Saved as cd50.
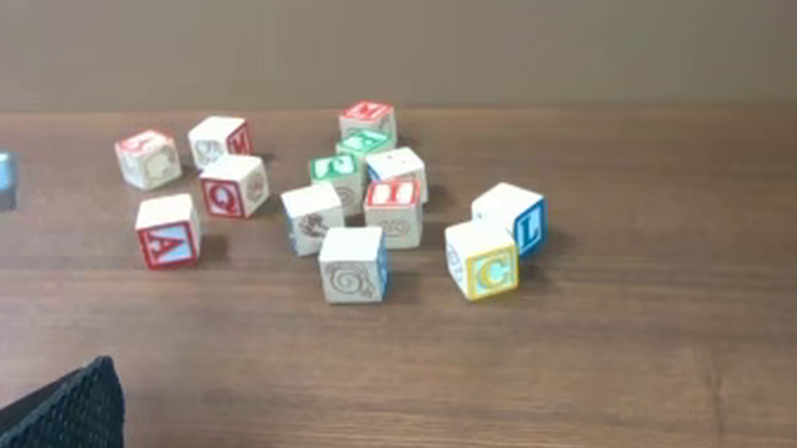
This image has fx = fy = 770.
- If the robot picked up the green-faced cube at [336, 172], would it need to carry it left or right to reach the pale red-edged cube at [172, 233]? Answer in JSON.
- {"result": "left"}
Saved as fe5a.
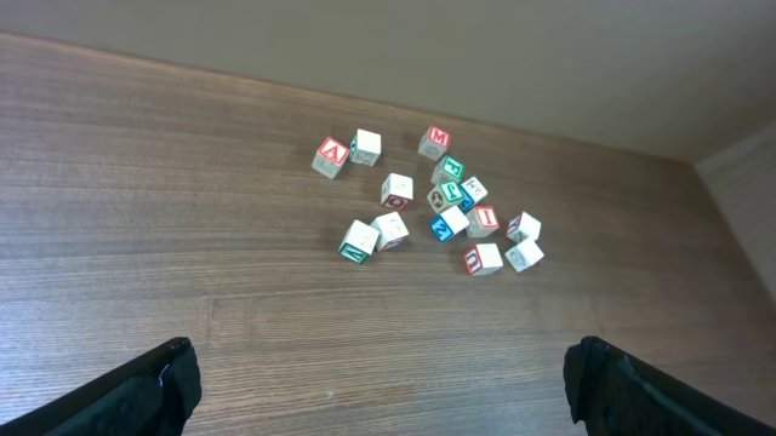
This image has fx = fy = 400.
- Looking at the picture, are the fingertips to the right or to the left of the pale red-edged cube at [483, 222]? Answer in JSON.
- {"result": "left"}
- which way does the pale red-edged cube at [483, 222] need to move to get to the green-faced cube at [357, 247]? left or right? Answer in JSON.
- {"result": "left"}
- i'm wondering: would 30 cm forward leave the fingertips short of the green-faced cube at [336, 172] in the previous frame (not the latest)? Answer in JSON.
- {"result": true}
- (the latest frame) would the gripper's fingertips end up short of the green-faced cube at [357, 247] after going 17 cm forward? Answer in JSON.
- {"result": true}
